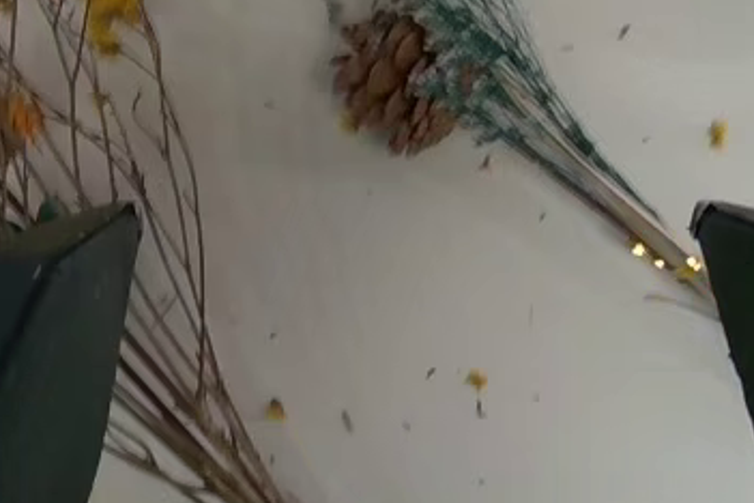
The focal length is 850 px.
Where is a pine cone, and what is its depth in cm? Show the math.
Position in the image: (387, 54)
Edge pixels: (367, 20), (411, 152)
Apparent size = √((411 - 367)² + (152 - 20)²) = 139 px
Physical size ≈ 4.0 cm
Distance = focal length · physical size / apparent size = 850 · 4.0 / 139 = 24.5 cm
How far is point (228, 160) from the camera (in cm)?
25.0
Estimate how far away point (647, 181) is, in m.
0.248
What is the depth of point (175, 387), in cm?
22.8
